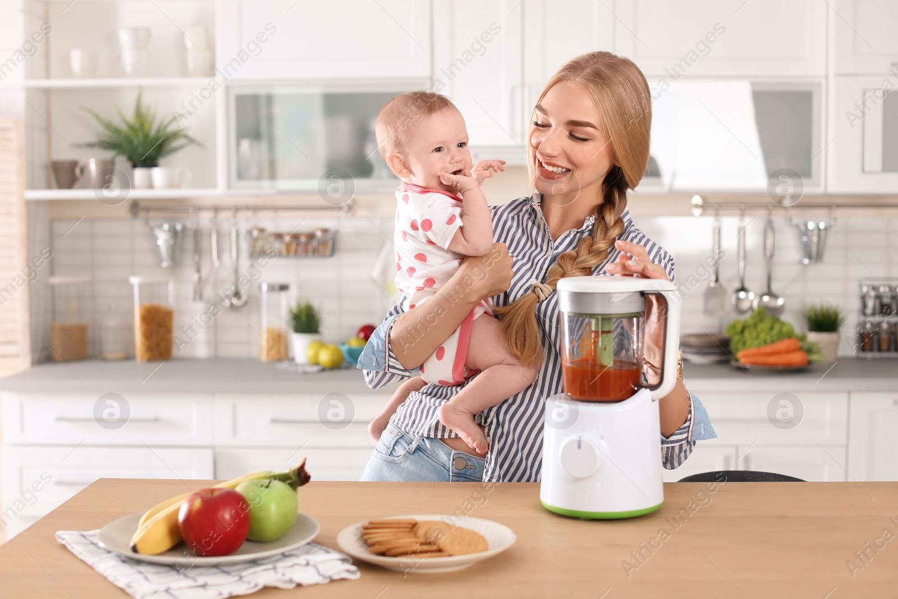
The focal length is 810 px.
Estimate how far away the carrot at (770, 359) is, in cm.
264.1
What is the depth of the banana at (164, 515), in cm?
89.6
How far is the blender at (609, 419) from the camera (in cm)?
104.4
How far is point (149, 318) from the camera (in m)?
3.035
